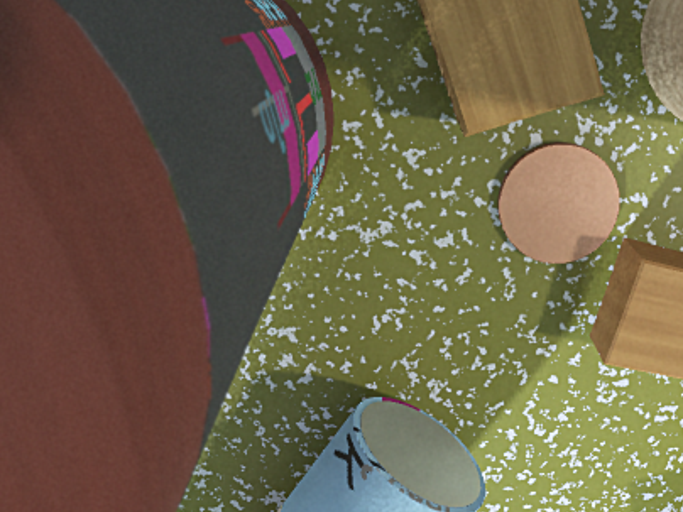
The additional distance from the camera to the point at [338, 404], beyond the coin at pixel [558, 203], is 2.3 cm.
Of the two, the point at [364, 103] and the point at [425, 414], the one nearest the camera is the point at [364, 103].
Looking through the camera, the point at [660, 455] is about 15.3 cm away.
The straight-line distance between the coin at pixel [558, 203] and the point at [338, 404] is 6.6 cm.
